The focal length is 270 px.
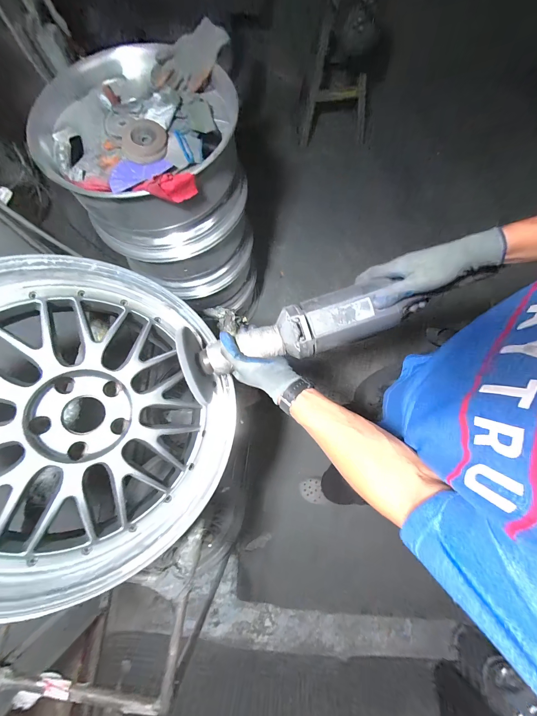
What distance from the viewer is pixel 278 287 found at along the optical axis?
146.4cm

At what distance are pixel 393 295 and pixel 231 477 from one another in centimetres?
97.6

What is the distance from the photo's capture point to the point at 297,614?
104.2 centimetres

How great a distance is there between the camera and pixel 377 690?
1.095 meters

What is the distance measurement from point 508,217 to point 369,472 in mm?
2203

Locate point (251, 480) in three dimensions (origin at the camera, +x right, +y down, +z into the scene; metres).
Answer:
(-0.073, 0.526, 1.141)

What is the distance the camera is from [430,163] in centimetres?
155.3

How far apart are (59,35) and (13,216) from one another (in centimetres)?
52.7

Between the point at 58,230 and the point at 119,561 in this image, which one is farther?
the point at 58,230

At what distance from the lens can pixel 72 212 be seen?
813 millimetres

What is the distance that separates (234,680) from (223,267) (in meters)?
1.666

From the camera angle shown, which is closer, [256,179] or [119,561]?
[119,561]

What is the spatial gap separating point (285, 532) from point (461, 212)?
214.6 centimetres

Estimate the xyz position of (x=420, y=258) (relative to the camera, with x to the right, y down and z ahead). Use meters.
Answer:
(0.234, -0.154, 0.410)

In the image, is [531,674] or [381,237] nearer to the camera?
[531,674]

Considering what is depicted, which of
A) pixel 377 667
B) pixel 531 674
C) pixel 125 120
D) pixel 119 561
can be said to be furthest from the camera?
pixel 377 667

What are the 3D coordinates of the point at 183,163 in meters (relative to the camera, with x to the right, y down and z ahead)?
(-0.192, -0.439, 0.601)

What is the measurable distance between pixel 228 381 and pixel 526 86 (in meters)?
1.894

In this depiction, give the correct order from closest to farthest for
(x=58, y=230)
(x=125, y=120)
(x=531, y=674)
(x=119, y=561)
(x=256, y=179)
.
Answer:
(x=531, y=674) → (x=119, y=561) → (x=125, y=120) → (x=58, y=230) → (x=256, y=179)

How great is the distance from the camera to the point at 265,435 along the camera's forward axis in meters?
1.244

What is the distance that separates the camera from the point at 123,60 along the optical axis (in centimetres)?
66.5

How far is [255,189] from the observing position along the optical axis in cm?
162.9

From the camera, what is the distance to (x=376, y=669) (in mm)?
1145
